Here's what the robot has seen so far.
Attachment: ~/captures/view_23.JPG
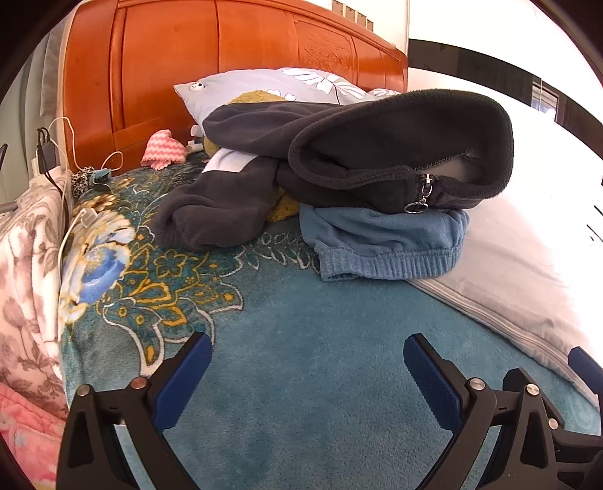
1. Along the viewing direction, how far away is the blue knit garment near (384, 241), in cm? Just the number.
19.1
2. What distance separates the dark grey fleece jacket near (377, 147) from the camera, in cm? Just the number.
14.1
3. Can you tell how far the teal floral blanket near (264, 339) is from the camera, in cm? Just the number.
14.4
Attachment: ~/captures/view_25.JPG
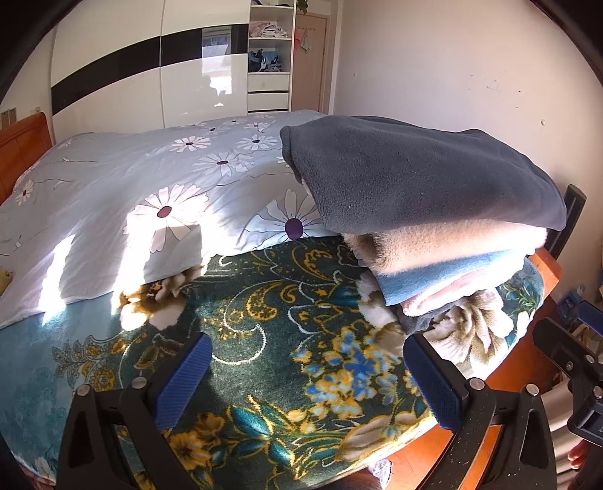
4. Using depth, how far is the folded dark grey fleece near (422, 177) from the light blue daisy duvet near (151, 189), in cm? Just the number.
61.6
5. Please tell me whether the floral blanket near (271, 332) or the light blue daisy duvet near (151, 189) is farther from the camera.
light blue daisy duvet
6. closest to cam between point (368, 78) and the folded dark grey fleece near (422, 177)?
folded dark grey fleece near (422, 177)
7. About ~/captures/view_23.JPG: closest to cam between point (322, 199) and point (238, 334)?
point (238, 334)
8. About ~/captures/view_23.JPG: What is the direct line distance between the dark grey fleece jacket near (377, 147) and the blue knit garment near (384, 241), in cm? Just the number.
8.1
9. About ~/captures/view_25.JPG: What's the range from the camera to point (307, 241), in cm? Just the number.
36.8
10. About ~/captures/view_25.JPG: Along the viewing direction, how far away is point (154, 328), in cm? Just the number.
24.1
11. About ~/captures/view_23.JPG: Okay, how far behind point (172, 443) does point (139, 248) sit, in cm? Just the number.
11.9
